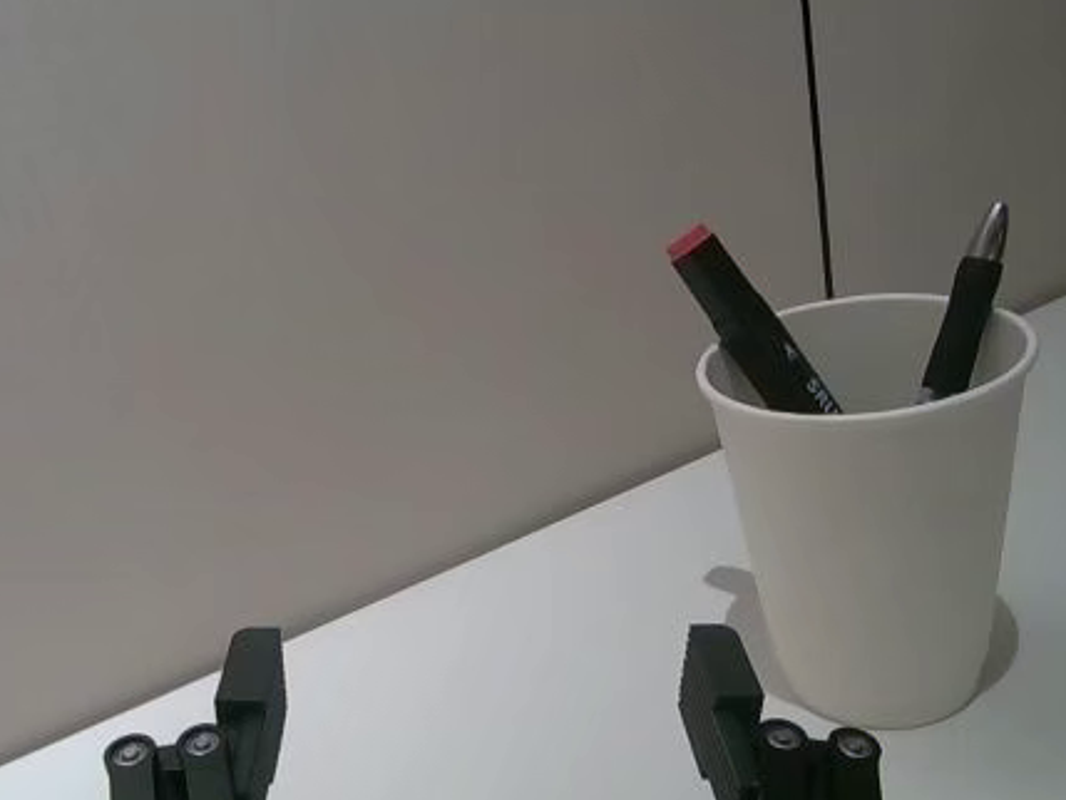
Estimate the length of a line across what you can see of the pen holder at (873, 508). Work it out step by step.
Physical span ≈ 13.2 cm
Edge pixels: (810, 710), (878, 293)
Span in the image = √((878 − 810)² + (710 − 293)²) = 423 px
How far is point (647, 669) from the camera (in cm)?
34.8
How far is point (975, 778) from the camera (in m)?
0.272
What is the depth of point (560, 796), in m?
0.304
